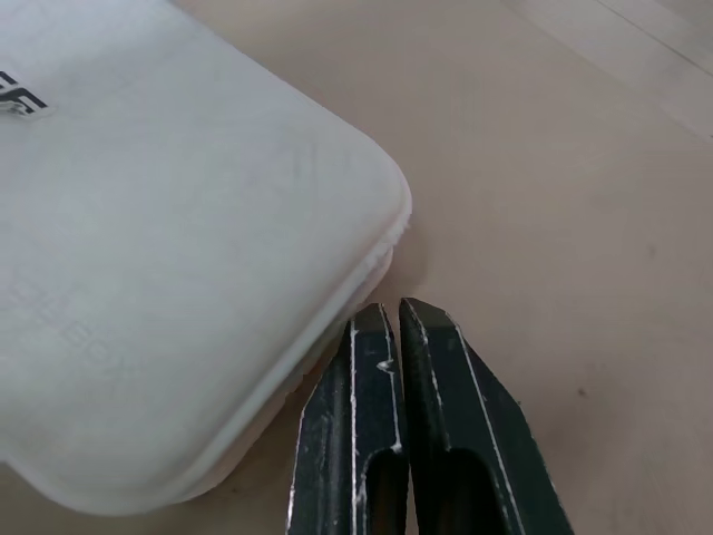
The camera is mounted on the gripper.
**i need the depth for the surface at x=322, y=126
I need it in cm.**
About 9.9 cm.

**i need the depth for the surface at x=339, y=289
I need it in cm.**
About 8.2 cm.

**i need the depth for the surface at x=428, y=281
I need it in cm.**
About 10.5 cm.

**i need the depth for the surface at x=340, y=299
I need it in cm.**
About 8.2 cm.

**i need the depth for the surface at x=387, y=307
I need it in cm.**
About 9.1 cm.

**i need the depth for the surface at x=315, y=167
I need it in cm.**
About 9.5 cm.

